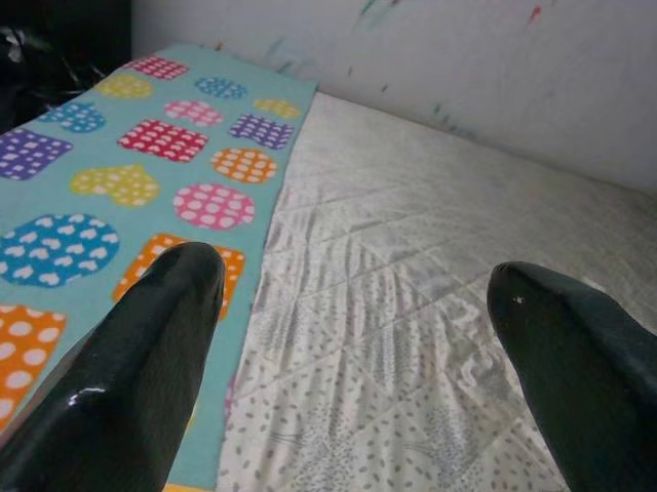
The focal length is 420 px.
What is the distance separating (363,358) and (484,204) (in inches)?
23.60

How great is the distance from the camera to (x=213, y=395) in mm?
416

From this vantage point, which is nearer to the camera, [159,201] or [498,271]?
[498,271]

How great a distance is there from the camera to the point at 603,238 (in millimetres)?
1017

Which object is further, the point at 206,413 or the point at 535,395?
the point at 206,413

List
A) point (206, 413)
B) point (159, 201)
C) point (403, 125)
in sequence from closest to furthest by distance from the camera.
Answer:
point (206, 413) → point (159, 201) → point (403, 125)

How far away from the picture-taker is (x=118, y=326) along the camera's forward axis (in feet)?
0.214

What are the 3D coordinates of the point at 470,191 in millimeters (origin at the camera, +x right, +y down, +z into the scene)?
(327, -131, 1004)

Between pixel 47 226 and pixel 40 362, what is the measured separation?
21.1 centimetres

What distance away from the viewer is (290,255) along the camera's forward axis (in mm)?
623

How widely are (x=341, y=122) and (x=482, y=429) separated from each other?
843mm

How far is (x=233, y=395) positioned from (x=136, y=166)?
17.34 inches

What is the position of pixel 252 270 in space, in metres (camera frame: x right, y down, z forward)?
(-0.113, 0.034, 0.572)

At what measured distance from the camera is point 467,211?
91.3 centimetres

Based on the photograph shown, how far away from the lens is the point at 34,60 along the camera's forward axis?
942 millimetres

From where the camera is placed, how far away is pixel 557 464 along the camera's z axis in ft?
0.247

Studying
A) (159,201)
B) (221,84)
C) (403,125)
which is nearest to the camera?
(159,201)

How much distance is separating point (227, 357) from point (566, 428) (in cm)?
42.3

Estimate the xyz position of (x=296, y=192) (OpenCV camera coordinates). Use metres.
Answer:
(-0.070, -0.098, 0.767)

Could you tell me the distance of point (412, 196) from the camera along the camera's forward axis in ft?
2.934

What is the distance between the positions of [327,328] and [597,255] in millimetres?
729

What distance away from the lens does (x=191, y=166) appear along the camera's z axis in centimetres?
72.8

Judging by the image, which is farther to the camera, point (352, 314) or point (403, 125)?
point (403, 125)
